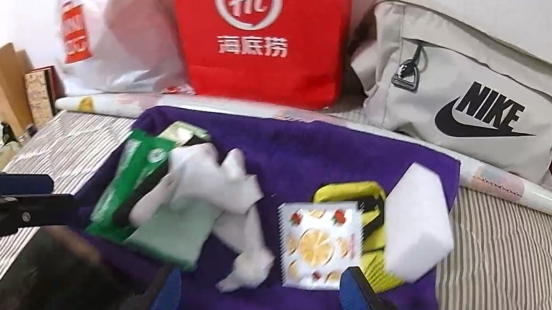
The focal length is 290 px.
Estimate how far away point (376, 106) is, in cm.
32.6
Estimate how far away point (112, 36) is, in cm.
31.9
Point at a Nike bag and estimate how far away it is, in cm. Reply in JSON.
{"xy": [469, 93], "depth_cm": 24.8}
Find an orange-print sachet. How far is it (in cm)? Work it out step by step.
Position in the image: (319, 245)
Opposite edges: (319, 203), (322, 290)
Apparent span = sqrt((322 - 319)^2 + (290 - 203)^2) = 87 px
Physical span ≈ 6.6 cm
Distance from the camera = focal length * physical span / apparent span = 290 * 6.6 / 87 = 22.0 cm
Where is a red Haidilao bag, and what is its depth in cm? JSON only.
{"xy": [259, 14], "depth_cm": 30.2}
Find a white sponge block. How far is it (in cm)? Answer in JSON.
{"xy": [418, 224], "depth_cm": 17.1}
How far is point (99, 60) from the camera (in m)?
0.35
